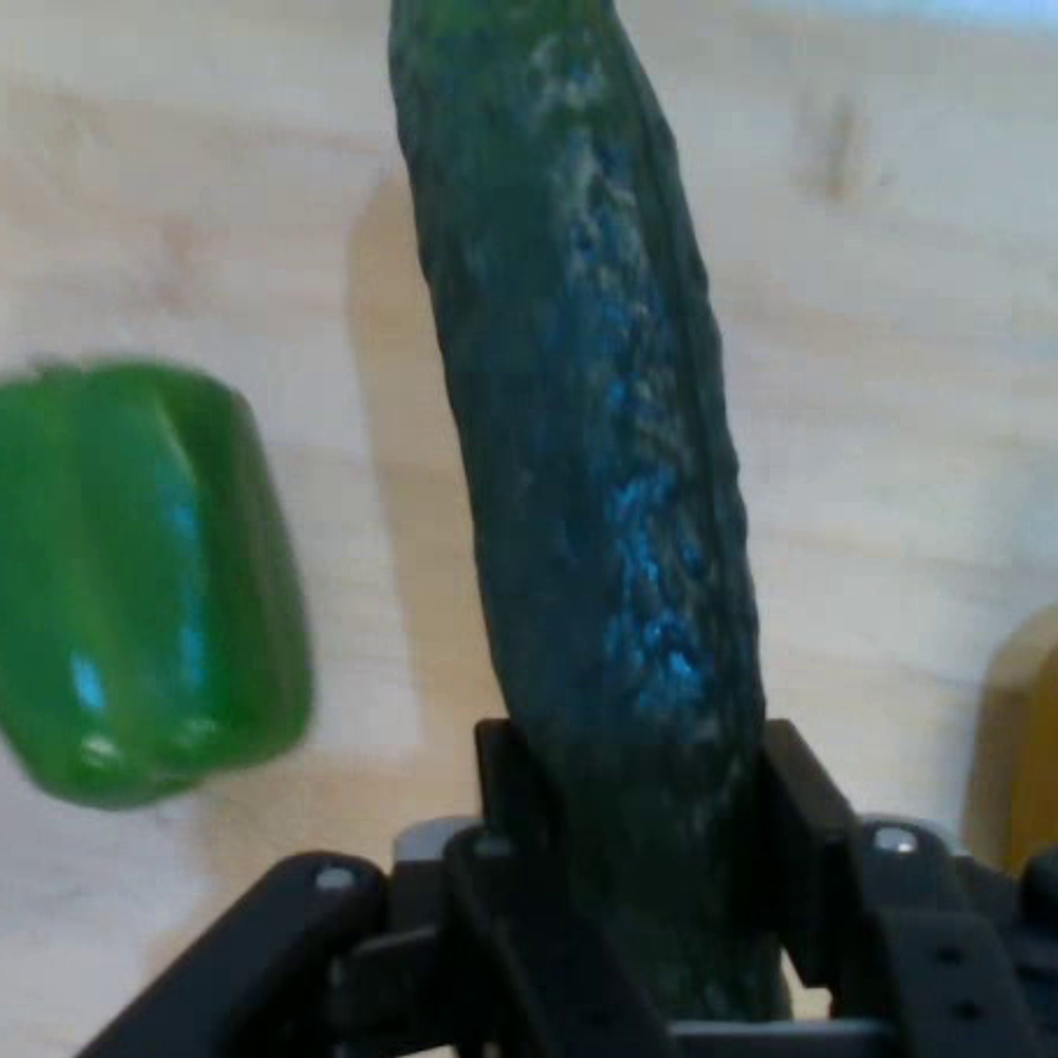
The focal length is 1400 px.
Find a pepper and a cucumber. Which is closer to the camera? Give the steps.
Pepper: at (110, 584), depth: about 25.0 cm
Cucumber: at (598, 512), depth: about 15.8 cm
Depths: 15.8 < 25.0
Closer: cucumber
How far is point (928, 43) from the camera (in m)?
0.29
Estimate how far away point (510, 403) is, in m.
0.16
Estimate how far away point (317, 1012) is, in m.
0.13
